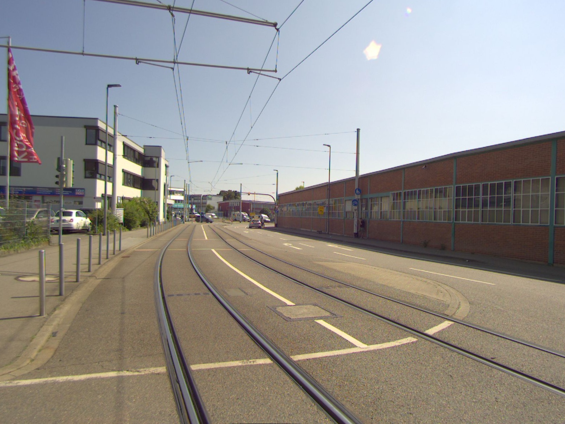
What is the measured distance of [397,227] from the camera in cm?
2500

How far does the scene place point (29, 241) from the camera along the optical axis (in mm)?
11989

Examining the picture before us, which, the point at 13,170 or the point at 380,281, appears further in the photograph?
the point at 13,170

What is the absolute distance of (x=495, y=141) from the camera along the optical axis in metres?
17.2

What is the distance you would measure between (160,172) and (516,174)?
49.9 m

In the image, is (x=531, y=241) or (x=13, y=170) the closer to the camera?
(x=531, y=241)

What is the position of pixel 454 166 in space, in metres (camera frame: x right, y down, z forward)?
(9.49, -2.42, 19.72)

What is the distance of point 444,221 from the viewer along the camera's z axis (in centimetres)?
2041

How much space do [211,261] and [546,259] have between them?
14.0 metres

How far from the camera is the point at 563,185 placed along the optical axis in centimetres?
1487

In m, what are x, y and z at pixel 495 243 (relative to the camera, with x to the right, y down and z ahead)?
(10.30, 1.47, 17.33)

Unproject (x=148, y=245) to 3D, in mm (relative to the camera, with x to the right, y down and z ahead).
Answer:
(-6231, 1487, 15870)

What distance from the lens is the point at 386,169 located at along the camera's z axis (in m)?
26.5

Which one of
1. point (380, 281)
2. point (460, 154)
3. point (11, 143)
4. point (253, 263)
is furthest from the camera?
point (460, 154)

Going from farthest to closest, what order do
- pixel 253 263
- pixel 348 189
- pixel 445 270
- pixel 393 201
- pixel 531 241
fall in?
pixel 348 189, pixel 393 201, pixel 531 241, pixel 445 270, pixel 253 263

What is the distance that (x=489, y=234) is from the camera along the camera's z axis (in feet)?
58.0

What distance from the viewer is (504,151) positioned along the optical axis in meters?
17.0

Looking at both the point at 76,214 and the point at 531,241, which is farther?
the point at 76,214

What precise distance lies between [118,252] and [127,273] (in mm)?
4753

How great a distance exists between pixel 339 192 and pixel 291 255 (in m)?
23.0

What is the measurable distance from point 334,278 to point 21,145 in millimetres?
13024

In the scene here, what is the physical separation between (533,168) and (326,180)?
76.9 ft

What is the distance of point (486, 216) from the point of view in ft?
60.6
